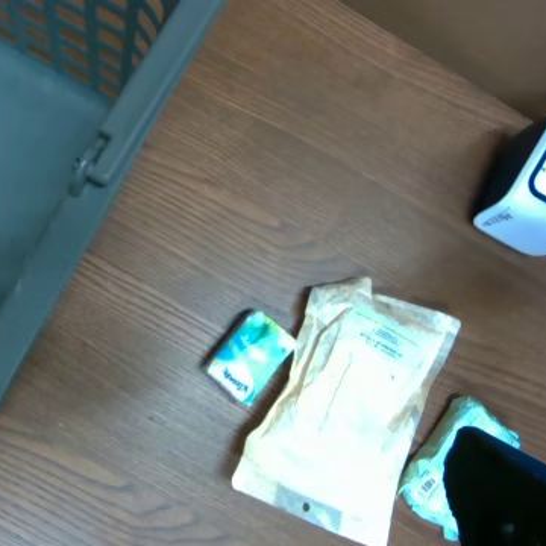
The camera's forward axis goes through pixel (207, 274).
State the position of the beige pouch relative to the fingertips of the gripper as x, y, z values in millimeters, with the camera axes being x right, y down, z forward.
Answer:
(109, 119, 341)
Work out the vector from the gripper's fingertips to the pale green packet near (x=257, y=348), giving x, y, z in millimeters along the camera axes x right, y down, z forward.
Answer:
(46, 32, 345)
